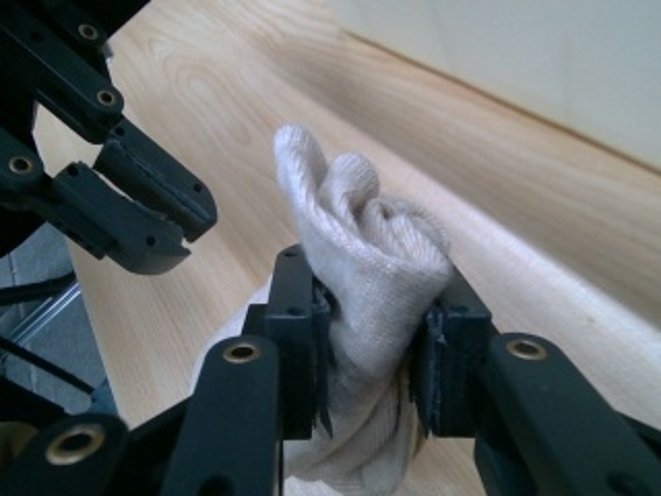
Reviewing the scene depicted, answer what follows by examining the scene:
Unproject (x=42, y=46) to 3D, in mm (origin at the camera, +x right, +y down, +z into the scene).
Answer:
(-79, -55, 121)

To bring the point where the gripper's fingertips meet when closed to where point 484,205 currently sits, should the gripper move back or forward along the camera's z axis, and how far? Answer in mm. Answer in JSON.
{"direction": "forward", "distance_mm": 58}

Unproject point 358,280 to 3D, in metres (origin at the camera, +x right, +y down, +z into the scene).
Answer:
(0.005, 0.006, 0.081)

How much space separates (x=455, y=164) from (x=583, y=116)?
0.048 m

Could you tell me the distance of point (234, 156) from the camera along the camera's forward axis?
9.82 inches

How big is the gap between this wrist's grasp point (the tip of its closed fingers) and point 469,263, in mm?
66

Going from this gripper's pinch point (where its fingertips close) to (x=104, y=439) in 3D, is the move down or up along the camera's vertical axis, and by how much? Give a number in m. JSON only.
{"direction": "down", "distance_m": 0.017}

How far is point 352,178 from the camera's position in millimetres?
90

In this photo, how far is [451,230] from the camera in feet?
0.562

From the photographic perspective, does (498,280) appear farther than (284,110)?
No

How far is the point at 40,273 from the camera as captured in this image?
1.384 meters

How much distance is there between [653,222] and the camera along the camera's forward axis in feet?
0.471

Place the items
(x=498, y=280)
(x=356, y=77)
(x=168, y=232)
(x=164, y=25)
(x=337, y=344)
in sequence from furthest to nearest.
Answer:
1. (x=164, y=25)
2. (x=356, y=77)
3. (x=498, y=280)
4. (x=168, y=232)
5. (x=337, y=344)

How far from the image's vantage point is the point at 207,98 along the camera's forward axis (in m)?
0.291

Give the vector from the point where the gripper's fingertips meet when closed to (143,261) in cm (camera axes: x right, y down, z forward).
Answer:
(-6.0, -0.3, 1.5)

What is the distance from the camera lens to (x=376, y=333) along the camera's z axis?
0.267ft

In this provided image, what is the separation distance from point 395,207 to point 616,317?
88 mm

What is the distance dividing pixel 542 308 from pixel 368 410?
0.083m

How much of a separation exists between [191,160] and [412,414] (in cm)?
21.6

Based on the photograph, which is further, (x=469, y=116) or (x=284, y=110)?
(x=284, y=110)

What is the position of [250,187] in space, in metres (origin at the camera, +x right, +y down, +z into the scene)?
(-0.041, -0.031, 0.231)

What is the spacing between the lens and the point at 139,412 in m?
0.190

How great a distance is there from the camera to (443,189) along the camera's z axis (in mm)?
182

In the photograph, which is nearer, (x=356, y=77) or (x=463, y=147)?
(x=463, y=147)

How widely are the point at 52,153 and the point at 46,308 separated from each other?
1.100 m

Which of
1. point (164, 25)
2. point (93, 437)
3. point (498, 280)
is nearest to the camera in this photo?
point (93, 437)

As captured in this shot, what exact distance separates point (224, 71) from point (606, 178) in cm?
23.9
